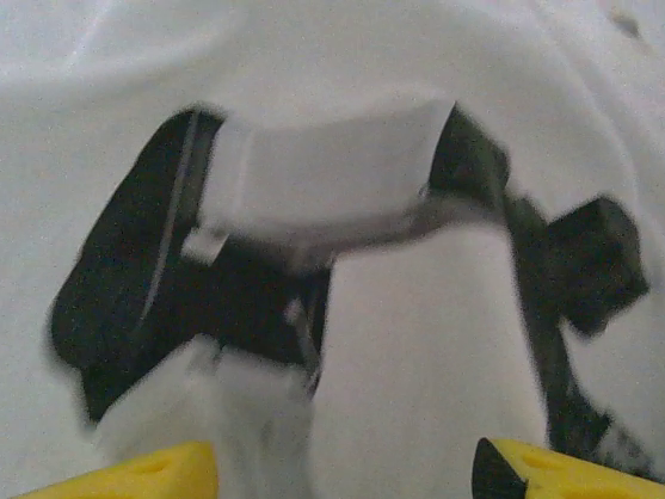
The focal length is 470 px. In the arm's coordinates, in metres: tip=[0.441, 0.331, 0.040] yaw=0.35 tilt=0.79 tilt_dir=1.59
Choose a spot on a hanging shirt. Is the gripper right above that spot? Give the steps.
Hanging shirt: pixel (428, 358)
Where the gripper would land: (319, 458)
Offset right in the picture ≈ 0.029 m
Offset up in the picture ≈ 0.024 m
Picture right, in the arm's axes = (cos(yaw), sin(yaw)) = (cos(0.35), sin(0.35)) = (0.939, 0.343)
Picture up, in the arm's axes = (-sin(yaw), cos(yaw)) = (-0.343, 0.939)
Move = offset right * picture right + offset up * picture up = 0.029 * (0.939, 0.343) + 0.024 * (-0.343, 0.939) = (0.019, 0.032) m
Target = tip + move = (0.441, 0.331) + (0.019, 0.032) = (0.460, 0.363) m
Length of the move = sqrt(0.019^2 + 0.032^2) = 0.037 m
Lined up (within 0.02 m)? 0.037 >= 0.02, so no
